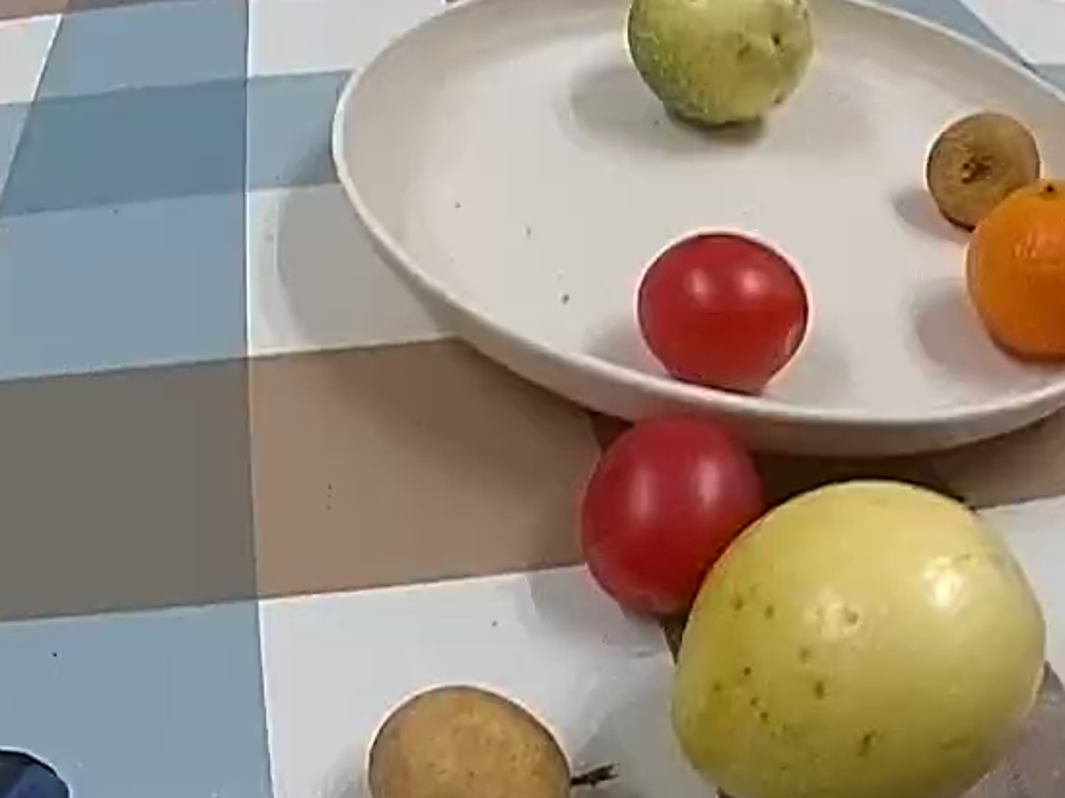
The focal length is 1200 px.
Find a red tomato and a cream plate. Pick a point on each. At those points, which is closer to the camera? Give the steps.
Red tomato: pixel (671, 513), depth ≈ 21.6 cm
Cream plate: pixel (447, 173), depth ≈ 33.5 cm
Compare the depths: 21.6 < 33.5
Closer to the camera: red tomato
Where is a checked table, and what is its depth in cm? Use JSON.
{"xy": [20, 406], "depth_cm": 26.1}
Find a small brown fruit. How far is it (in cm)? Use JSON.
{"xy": [471, 779], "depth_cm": 17.3}
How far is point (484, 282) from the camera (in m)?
0.301
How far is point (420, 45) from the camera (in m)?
0.349
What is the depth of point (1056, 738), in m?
0.214
